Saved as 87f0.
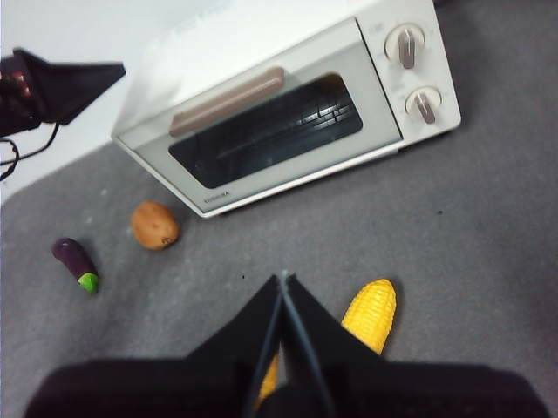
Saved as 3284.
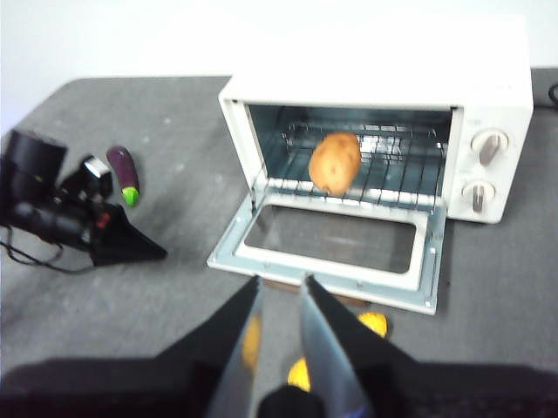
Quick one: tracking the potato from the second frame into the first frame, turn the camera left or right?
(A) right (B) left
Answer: (B)
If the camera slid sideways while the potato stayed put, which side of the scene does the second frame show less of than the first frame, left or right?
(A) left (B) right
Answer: (B)
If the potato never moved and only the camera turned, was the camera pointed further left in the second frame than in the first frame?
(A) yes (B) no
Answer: (A)
